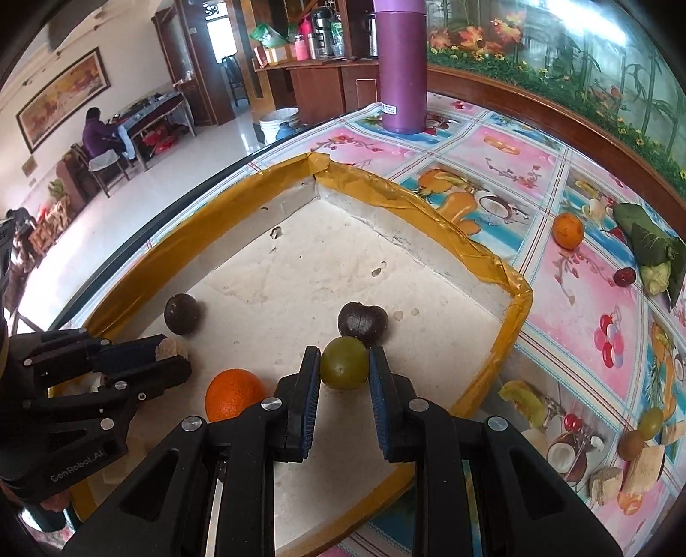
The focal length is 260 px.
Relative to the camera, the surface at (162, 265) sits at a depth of 15.5 cm.
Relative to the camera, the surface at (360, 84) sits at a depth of 103.2 cm.
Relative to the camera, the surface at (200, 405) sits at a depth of 13.1 cm.
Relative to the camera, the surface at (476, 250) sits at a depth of 13.1 cm.
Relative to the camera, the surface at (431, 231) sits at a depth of 15.0 cm.
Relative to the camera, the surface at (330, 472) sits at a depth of 10.6 cm.
